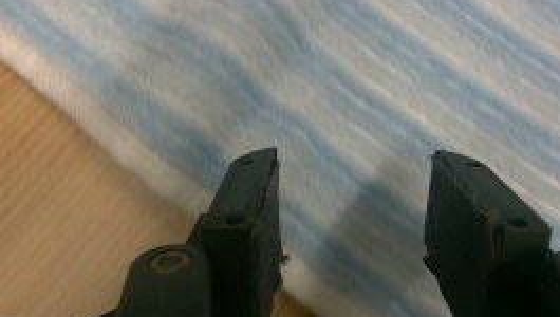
Does pixel column 478, row 222 appear closer to the camera than pixel column 415, row 117 in this picture?
(a) Yes
(b) No
=> a
What's the distance between pixel column 218, row 151 and pixel column 47, row 87?
(a) 53 mm
(b) 16 mm
(c) 29 mm
(d) 9 mm
=> a
At what distance from the camera does pixel column 47, row 87 appear?
(a) 65 mm
(b) 136 mm
(c) 282 mm
=> b
